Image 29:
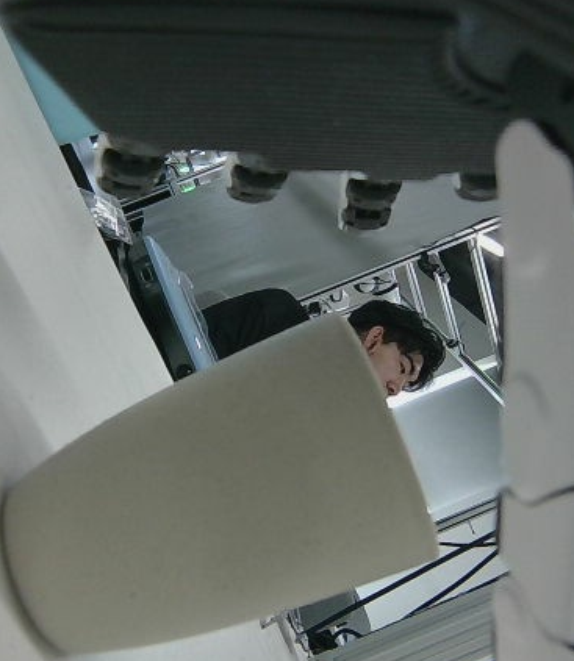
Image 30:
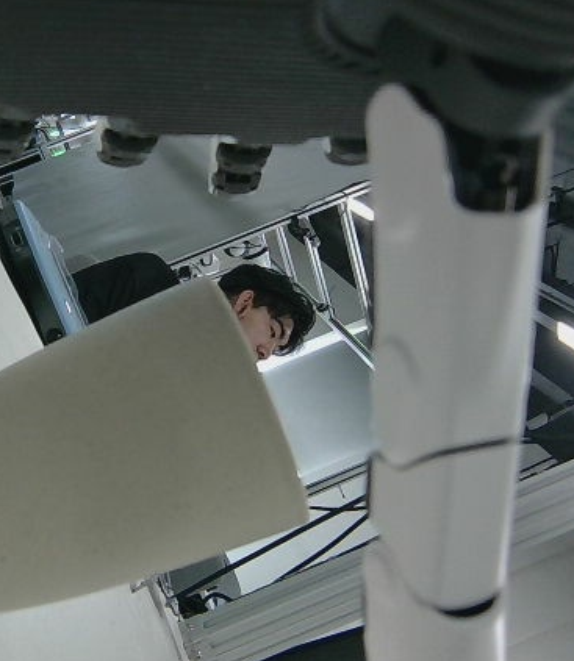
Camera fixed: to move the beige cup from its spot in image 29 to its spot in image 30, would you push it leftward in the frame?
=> yes
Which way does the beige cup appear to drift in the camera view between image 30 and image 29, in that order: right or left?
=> right
